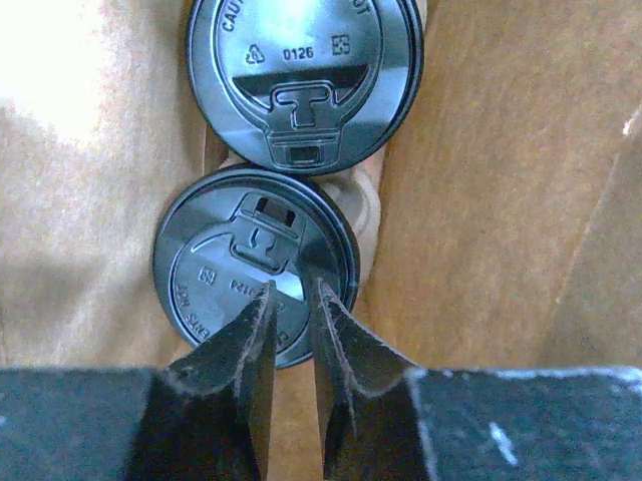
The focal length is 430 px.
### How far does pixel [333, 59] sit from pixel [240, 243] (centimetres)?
7.2

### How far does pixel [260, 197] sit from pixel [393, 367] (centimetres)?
9.6

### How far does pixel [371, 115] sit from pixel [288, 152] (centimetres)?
3.2

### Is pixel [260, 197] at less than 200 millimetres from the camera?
Yes

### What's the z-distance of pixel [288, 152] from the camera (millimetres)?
158

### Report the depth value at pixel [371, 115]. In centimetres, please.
15.0

